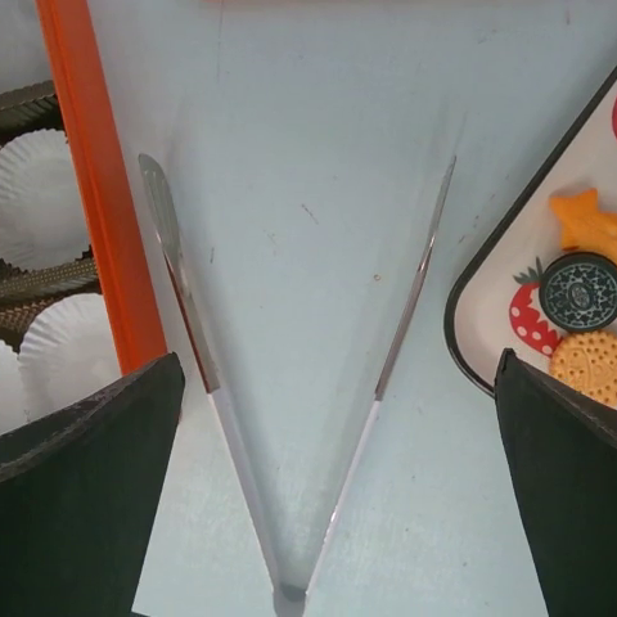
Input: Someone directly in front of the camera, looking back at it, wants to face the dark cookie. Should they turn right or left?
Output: left
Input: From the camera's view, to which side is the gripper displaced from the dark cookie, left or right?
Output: left
